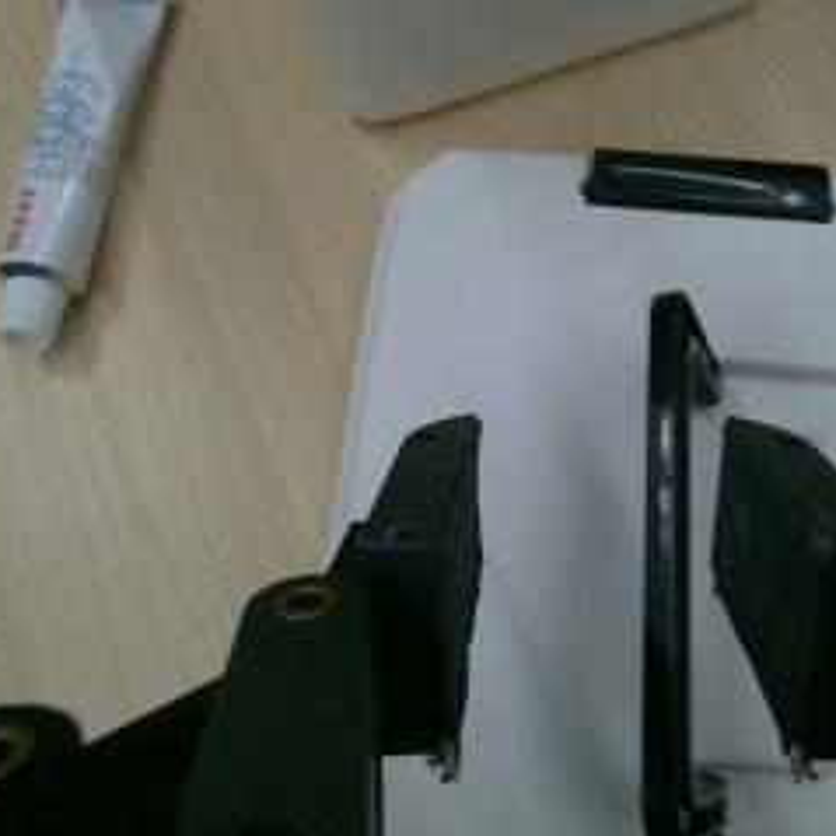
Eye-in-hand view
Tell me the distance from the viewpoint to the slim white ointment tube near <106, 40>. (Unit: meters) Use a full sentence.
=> The slim white ointment tube near <106, 40> has a depth from the camera of 0.239 m.
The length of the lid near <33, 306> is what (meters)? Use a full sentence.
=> The longest measurement of the lid near <33, 306> is around 0.020 m.
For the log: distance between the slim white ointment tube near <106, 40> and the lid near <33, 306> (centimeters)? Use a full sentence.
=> The straight-line distance between the slim white ointment tube near <106, 40> and the lid near <33, 306> is 9.6 cm.
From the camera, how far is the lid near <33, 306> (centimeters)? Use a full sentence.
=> The distance from the camera to the lid near <33, 306> is 20.4 cm.
